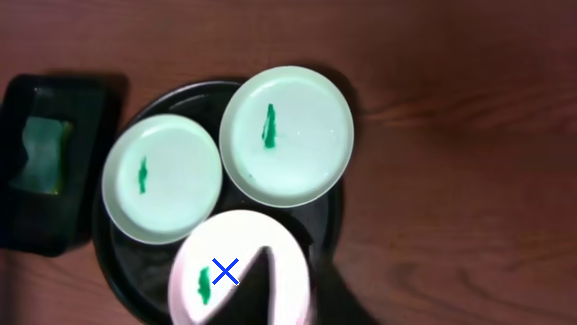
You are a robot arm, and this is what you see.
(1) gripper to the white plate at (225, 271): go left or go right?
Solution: Left
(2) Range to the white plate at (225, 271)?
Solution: 393mm
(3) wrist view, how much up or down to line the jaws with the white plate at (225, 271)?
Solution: Down: 227mm
